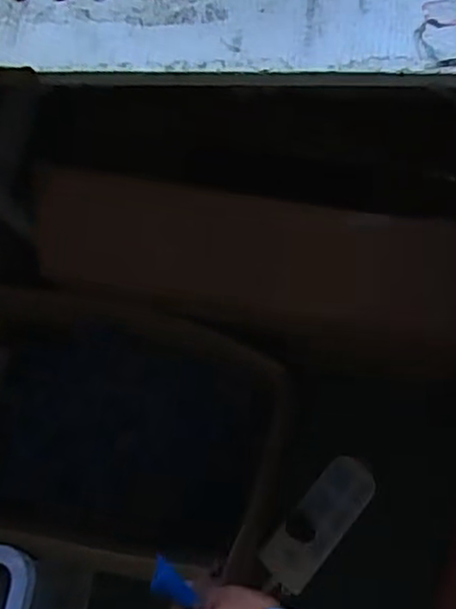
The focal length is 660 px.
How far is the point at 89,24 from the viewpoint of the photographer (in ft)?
1.530

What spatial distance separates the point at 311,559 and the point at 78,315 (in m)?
0.448

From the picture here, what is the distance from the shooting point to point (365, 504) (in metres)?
0.910

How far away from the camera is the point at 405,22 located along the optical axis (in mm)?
421

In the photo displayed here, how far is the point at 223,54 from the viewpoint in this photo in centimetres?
43.9

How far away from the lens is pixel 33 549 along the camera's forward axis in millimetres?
816

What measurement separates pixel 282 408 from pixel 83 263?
1.089 ft

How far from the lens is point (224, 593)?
1.964 feet

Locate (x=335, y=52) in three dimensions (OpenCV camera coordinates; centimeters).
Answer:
(7.2, -17.0, 42.2)

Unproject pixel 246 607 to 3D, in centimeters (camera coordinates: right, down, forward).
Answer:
(1.9, 24.1, 57.7)

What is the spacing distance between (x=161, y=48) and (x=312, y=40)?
0.106 m

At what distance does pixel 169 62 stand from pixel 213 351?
502 mm

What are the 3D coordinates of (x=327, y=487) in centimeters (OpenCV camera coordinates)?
(14.0, 24.4, 93.6)

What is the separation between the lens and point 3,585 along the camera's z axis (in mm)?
802

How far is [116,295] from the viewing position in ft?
2.751

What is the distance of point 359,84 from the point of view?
16.94 inches

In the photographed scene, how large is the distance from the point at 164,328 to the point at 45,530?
11.80 inches

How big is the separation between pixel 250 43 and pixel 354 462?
0.649 meters
